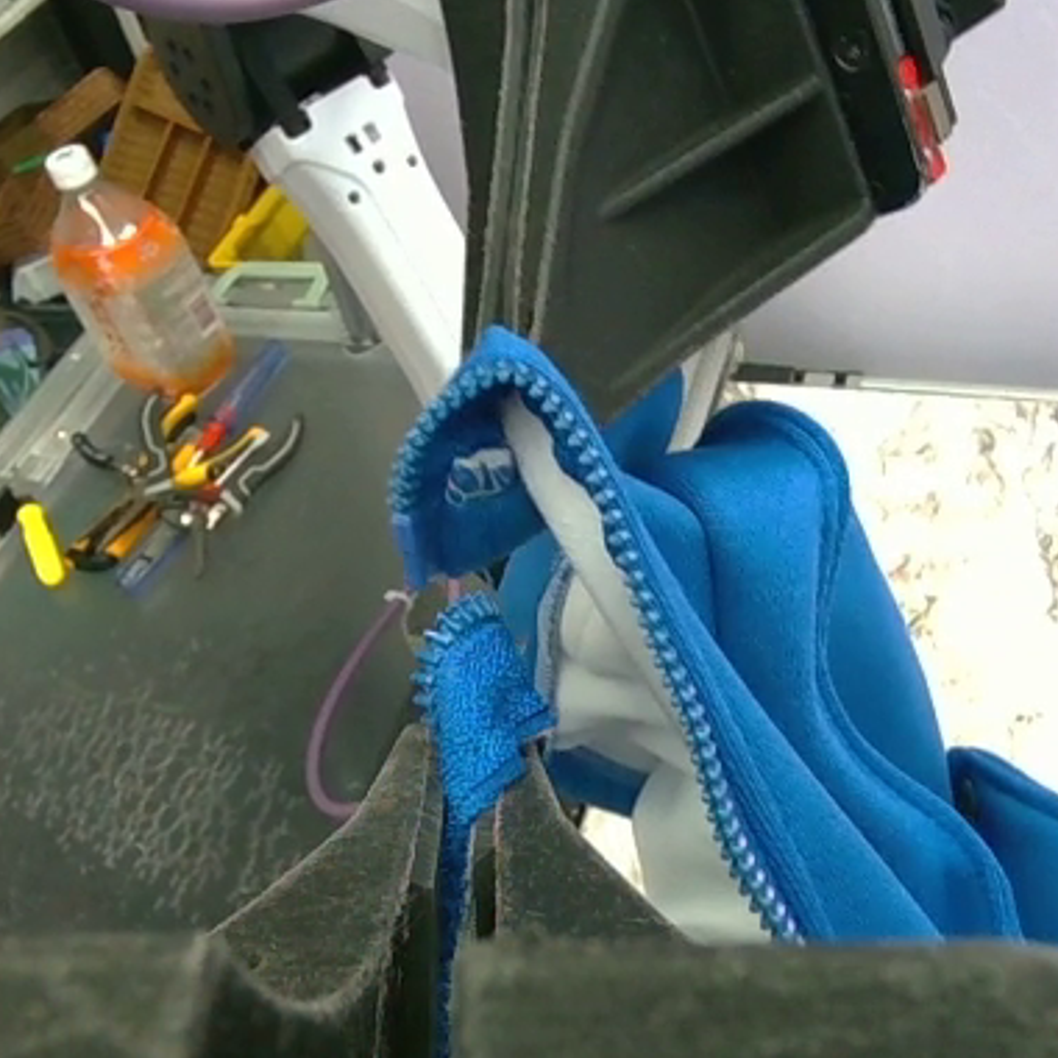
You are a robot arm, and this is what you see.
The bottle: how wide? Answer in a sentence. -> The real width of the bottle is roughly 10cm.
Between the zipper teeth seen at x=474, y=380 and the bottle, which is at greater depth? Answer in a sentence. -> Between the zipper teeth seen at x=474, y=380 and the bottle, the one lying at greater depth is the bottle.
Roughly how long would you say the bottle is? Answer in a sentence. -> The overall length of the bottle works out to 20cm.
